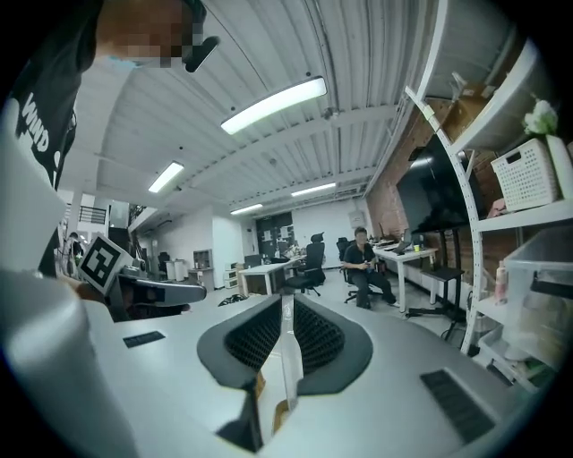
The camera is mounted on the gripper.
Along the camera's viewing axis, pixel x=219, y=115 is 4.7 ft out.
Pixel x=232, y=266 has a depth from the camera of 13.9 ft.
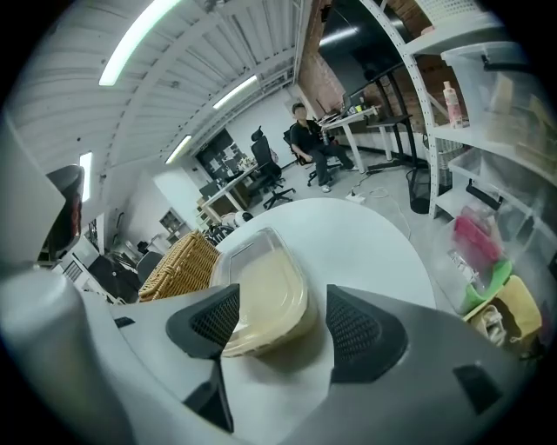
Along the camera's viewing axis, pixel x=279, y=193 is 7.3 ft out.
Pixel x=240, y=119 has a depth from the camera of 12.9 ft.
